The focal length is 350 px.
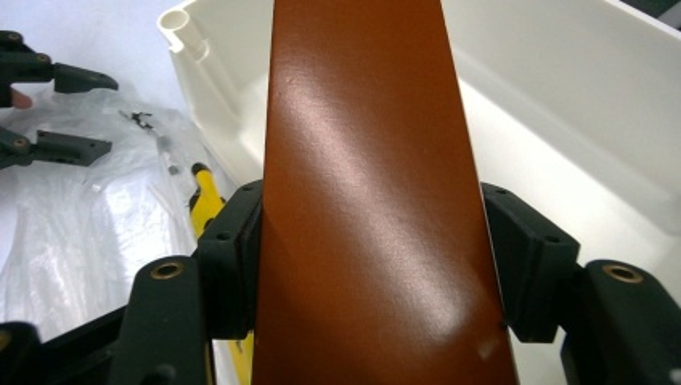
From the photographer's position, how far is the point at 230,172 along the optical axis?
8.71 inches

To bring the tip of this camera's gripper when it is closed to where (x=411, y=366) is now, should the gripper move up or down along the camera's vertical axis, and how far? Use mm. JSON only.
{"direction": "down", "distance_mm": 29}

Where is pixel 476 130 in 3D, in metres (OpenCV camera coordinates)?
(0.096, -0.044, 0.244)

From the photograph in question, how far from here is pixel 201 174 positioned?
173 mm

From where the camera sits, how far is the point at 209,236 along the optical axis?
7.2 cm

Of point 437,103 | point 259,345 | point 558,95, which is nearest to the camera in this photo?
point 259,345

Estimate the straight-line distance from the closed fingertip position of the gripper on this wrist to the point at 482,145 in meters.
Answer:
0.160

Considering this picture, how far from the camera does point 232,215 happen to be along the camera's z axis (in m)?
0.081

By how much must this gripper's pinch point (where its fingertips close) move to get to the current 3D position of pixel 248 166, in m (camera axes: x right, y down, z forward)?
(-0.073, -0.028, 0.133)

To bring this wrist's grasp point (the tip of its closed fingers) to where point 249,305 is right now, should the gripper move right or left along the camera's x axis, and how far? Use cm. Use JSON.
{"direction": "left", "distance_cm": 2.9}

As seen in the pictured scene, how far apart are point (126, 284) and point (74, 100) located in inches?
5.84

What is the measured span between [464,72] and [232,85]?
17.5 centimetres

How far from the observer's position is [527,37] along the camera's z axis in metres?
0.224

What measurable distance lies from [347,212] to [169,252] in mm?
178

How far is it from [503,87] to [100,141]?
0.288 metres

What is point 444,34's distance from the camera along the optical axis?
109 mm

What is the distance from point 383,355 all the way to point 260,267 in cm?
3.4

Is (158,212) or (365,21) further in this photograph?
(158,212)

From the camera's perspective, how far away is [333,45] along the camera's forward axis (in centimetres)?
10.5

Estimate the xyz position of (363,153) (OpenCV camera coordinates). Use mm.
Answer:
(7, -11, 92)

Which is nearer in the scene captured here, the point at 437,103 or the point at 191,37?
the point at 437,103

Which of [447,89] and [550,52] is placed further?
[550,52]

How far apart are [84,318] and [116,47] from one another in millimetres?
231

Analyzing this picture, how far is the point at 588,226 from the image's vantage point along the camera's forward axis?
0.689ft

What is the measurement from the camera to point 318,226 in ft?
0.278

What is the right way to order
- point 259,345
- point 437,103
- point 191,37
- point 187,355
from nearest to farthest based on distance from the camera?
1. point 187,355
2. point 259,345
3. point 437,103
4. point 191,37

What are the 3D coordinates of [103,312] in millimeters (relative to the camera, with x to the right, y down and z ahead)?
(-142, 72, 209)
